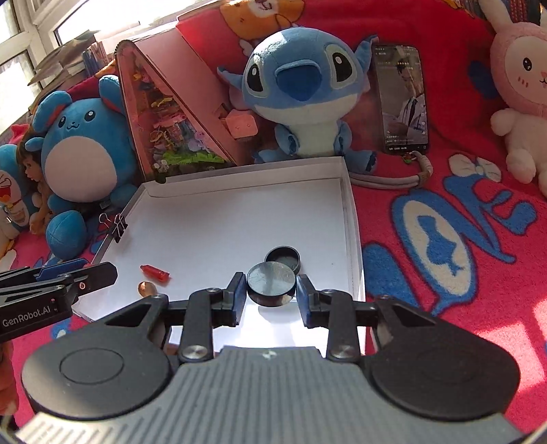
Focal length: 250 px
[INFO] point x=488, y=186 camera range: 24 centimetres
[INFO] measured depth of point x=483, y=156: 27 centimetres
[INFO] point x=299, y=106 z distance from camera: 25 centimetres
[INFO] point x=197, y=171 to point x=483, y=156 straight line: 43 centimetres
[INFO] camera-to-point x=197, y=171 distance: 35 centimetres
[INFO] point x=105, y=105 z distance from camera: 31 centimetres
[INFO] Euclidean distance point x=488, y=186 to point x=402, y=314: 30 centimetres
